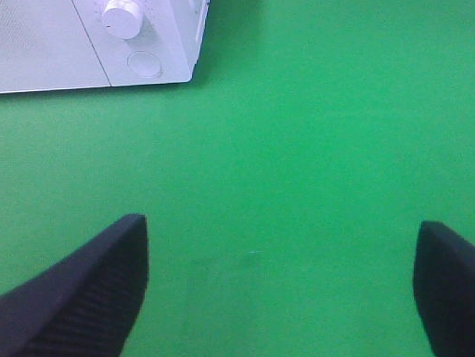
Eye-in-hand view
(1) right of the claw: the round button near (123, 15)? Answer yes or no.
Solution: no
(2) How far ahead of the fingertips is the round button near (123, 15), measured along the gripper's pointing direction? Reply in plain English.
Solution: Along the tool axis, the round button near (123, 15) sits beyond the tool tip by 13.7 inches.
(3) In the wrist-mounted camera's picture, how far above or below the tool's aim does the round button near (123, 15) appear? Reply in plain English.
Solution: In the gripper frame, the vertical correction needed to align with the round button near (123, 15) is 0.6 inches up.
